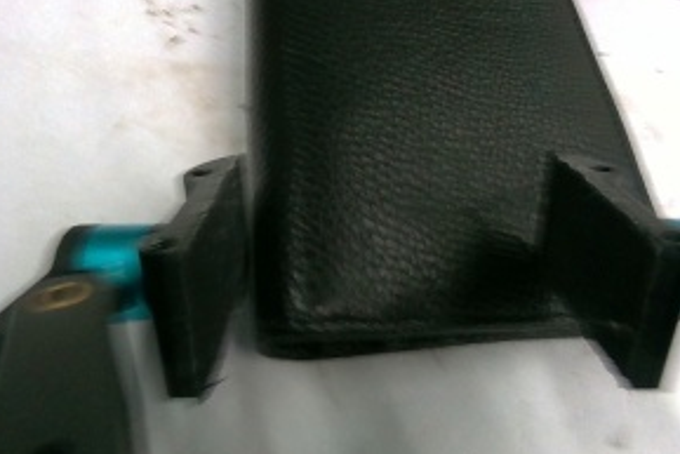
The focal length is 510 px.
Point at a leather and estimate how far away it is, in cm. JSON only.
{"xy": [429, 78], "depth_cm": 11.0}
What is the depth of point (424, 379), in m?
0.102
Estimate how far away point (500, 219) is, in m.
0.097
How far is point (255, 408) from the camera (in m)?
0.093
